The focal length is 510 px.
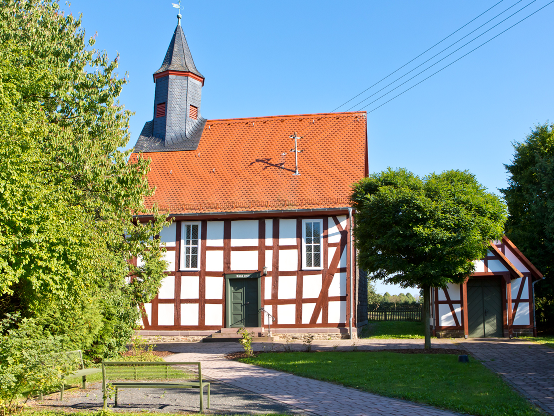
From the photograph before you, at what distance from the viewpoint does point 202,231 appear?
19743mm

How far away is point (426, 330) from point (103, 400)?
30.6ft

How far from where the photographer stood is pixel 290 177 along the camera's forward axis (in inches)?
807

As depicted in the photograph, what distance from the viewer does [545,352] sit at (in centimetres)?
1350

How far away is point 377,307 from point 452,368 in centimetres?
2136

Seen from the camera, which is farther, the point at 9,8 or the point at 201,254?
the point at 201,254

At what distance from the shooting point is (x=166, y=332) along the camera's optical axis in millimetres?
19346

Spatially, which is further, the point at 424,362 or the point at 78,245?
the point at 424,362

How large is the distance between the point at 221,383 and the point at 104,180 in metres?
6.28

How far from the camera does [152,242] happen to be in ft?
52.9

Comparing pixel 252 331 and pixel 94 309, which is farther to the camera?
pixel 252 331

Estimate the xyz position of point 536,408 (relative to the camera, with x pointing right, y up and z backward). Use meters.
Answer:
(3.77, -2.92, -7.10)

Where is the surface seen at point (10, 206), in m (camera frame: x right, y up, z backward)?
(-4.33, 0.01, -8.49)

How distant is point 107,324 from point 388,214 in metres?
7.64

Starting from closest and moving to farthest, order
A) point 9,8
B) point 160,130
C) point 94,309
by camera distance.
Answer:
1. point 94,309
2. point 9,8
3. point 160,130

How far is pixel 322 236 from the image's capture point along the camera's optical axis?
18.9m

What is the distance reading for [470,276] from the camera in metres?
16.4

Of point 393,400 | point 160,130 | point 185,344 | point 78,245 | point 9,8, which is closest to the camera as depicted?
point 393,400

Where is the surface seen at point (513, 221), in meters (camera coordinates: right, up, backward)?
(15.26, -0.87, -31.74)

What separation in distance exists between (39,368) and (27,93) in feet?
19.1

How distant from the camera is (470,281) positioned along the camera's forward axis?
18622 millimetres

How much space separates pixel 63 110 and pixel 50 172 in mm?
4142

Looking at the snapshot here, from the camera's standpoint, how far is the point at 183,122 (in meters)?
23.7
